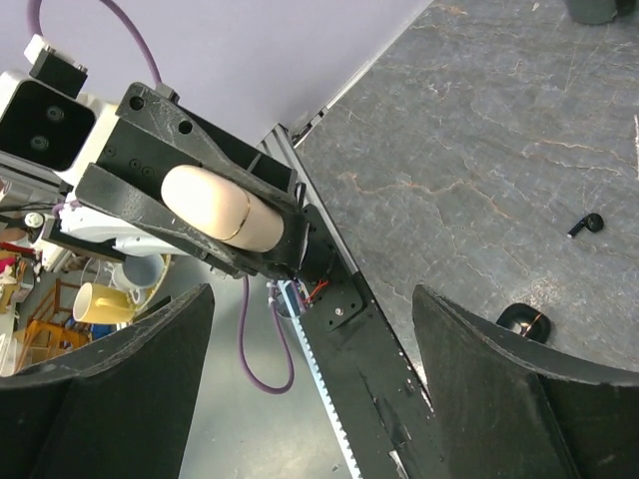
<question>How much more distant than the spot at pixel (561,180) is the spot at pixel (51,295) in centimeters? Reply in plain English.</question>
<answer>The spot at pixel (51,295) is farther from the camera than the spot at pixel (561,180) by 253.0 cm.</answer>
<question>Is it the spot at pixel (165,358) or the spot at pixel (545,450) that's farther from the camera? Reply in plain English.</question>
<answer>Of the spot at pixel (165,358) and the spot at pixel (545,450), the one sitting further away is the spot at pixel (165,358).</answer>
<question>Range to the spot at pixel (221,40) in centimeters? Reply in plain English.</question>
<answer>The spot at pixel (221,40) lies at roughly 59.4 cm from the camera.</answer>
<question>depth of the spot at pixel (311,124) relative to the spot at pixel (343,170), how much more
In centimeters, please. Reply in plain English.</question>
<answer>Taking the spot at pixel (343,170) as the reference, the spot at pixel (311,124) is farther away by 10.3 cm.</answer>
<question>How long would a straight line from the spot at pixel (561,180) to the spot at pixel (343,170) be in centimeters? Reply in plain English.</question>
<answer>As the crow flies, the spot at pixel (561,180) to the spot at pixel (343,170) is 29.6 cm.</answer>
